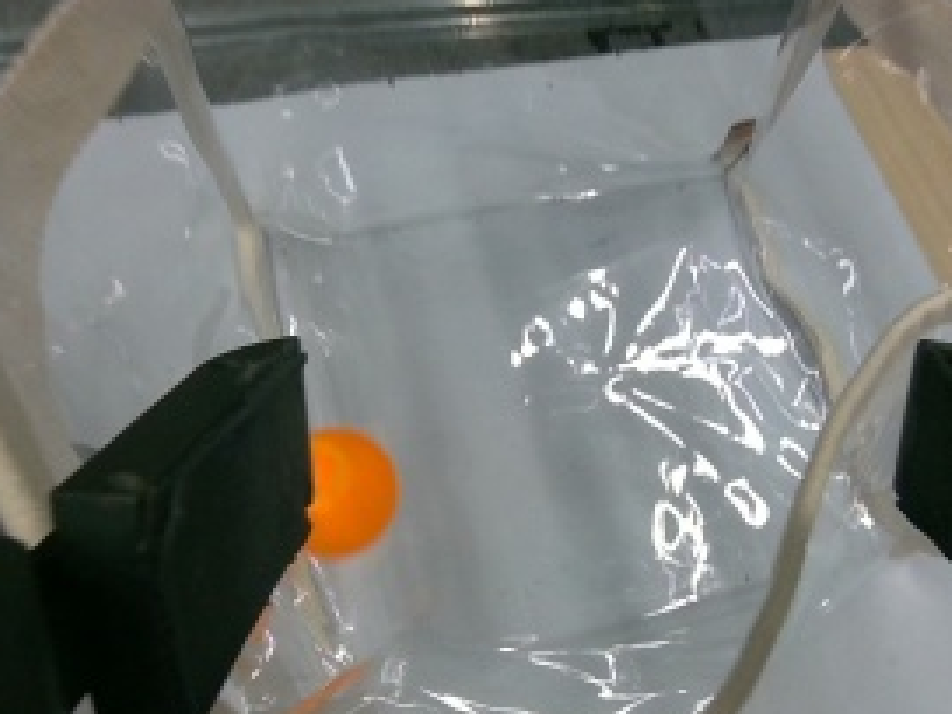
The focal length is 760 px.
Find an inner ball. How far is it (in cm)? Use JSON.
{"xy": [351, 491], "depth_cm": 27.3}
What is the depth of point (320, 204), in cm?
34.8
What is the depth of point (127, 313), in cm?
31.7
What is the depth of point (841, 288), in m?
0.375
